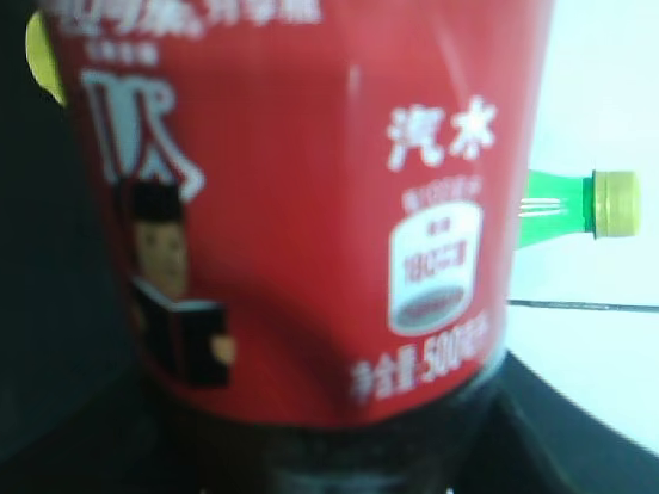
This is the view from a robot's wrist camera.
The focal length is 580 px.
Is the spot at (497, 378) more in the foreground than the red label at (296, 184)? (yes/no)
No
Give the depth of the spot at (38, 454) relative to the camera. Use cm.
7.3 cm
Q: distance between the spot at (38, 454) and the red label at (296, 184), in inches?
1.9 in
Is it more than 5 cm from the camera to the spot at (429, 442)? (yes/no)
Yes
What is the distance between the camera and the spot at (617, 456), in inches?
2.7 in
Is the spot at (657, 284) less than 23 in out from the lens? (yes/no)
Yes
